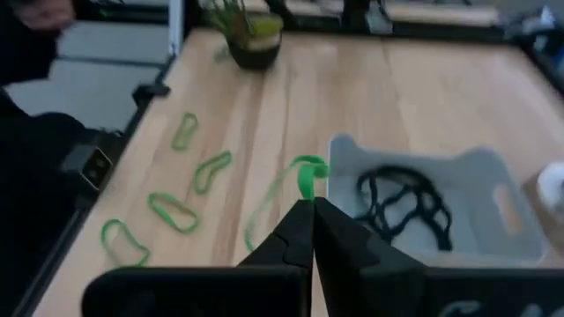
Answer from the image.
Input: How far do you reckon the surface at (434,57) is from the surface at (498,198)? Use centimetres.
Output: Around 37.6 centimetres.
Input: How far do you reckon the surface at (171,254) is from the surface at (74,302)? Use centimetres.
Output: Around 9.9 centimetres.
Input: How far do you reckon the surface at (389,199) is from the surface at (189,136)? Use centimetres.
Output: Around 29.5 centimetres.
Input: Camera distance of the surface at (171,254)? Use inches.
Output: 12.4 inches from the camera.
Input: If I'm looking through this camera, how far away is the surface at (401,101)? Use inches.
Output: 19.4 inches from the camera.
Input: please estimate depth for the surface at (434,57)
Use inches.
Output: 22.9 inches or so.
